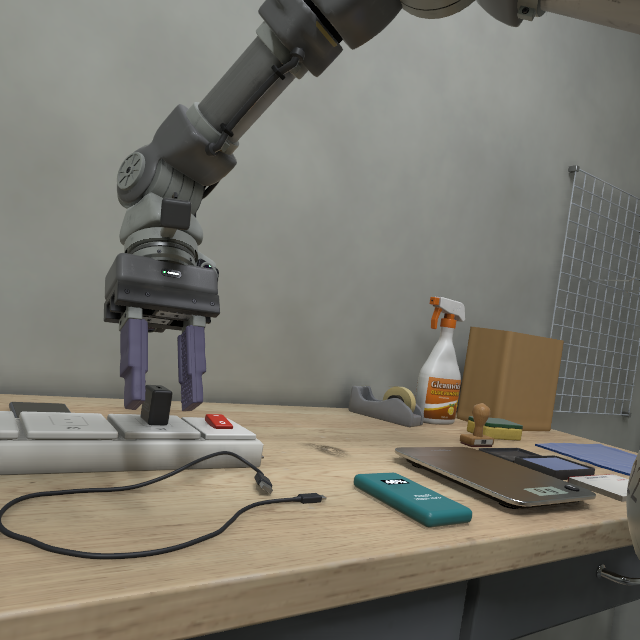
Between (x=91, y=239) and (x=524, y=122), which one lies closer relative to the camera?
(x=91, y=239)

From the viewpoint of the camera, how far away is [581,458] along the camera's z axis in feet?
3.227

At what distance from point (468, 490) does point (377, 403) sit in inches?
17.15

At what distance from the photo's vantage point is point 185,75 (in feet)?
3.095

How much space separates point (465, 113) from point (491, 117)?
0.312 feet

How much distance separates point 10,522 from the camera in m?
0.406

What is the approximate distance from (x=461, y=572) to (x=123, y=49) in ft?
2.946

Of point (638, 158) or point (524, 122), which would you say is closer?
point (524, 122)

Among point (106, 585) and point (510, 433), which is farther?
point (510, 433)

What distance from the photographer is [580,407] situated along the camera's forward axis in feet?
5.591

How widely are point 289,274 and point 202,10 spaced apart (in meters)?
0.494

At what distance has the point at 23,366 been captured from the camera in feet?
2.769

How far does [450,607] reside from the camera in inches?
22.97

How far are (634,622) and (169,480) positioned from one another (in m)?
2.016

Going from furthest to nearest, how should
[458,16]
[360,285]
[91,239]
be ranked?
[458,16] > [360,285] > [91,239]

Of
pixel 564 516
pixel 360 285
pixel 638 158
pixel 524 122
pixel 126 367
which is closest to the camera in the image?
pixel 126 367

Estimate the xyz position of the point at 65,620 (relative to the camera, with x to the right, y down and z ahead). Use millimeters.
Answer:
(-147, 174, 314)

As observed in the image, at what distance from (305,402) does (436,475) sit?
44.9 cm

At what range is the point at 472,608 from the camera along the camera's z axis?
0.612m

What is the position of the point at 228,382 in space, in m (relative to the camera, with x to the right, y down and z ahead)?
(-0.175, 0.120, 1.037)

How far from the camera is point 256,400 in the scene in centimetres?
107.3

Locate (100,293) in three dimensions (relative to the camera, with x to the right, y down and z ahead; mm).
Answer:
(-363, -44, 897)

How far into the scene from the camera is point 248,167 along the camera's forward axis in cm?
102.2
